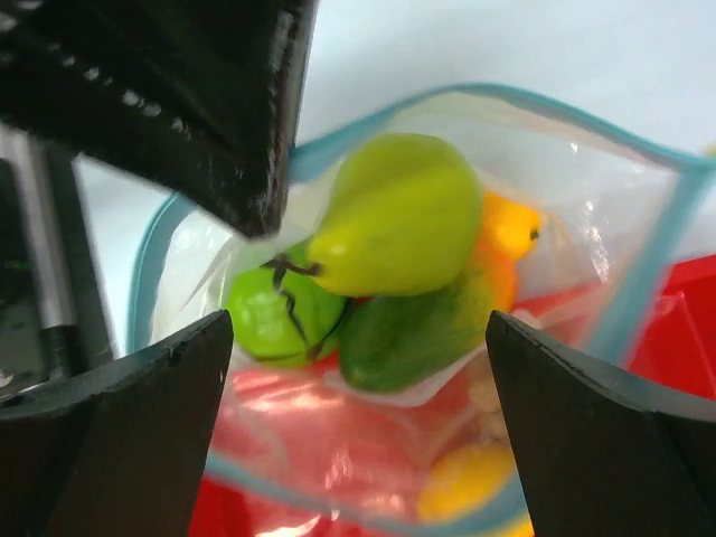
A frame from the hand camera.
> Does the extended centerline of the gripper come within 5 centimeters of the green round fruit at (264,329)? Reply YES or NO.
NO
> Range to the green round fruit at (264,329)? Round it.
22 centimeters
